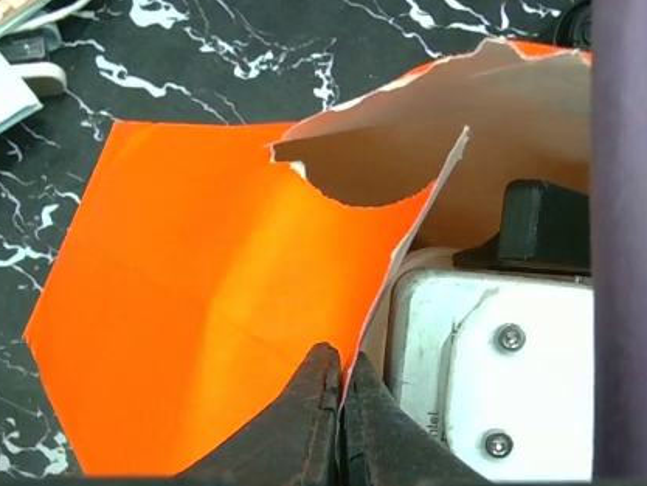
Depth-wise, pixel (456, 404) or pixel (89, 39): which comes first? Pixel (456, 404).
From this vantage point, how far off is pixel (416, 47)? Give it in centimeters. Around 50.1 centimetres.
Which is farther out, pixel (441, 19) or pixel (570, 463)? Pixel (441, 19).
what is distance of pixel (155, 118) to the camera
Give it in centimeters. Around 46.3 centimetres.
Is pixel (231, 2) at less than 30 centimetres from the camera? No.
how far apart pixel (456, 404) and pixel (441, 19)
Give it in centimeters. Around 44.0 centimetres.
